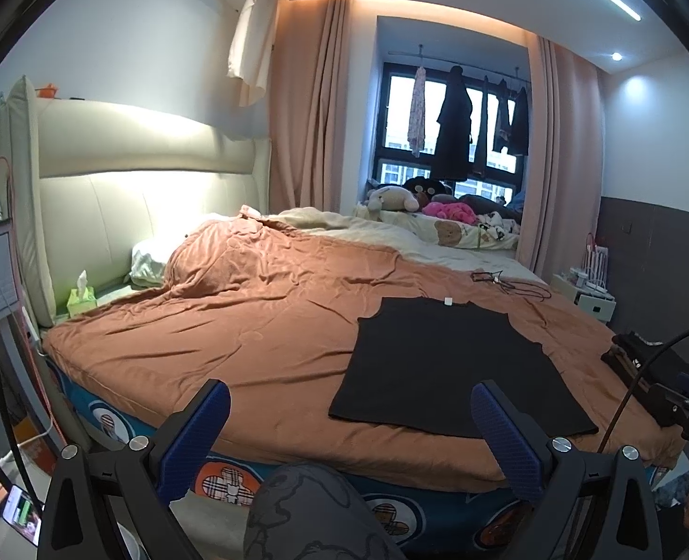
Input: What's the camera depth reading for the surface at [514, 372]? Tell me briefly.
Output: The surface at [514, 372] sits about 21.0 in away.
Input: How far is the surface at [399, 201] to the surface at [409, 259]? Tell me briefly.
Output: Around 30.8 in, point to point.
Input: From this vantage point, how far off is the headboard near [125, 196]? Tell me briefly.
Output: 28.9 in.
